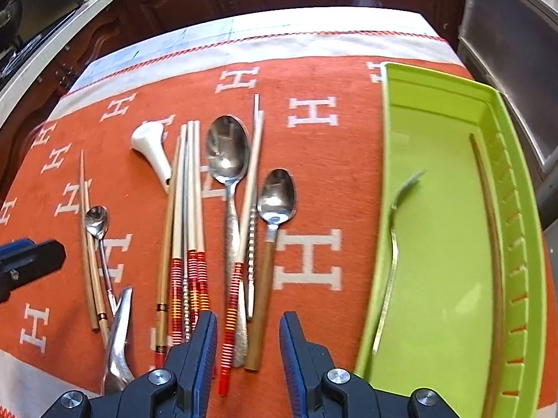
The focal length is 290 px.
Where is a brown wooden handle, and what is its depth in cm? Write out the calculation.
Location: (264, 278)
Endpoints: (252, 370), (269, 241)
Size in the image = sqrt((269 - 252)^2 + (370 - 241)^2) = 130 px
Physical size: about 8.8 cm
Distance from the camera = focal length * physical size / size in the image = 290 * 8.8 / 130 = 19.6 cm
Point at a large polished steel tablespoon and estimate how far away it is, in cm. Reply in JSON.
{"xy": [227, 146], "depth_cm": 23.8}
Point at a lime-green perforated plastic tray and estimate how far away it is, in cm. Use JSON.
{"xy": [438, 328], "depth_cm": 15.9}
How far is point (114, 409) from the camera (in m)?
0.07
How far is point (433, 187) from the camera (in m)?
0.20
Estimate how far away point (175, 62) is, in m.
0.36
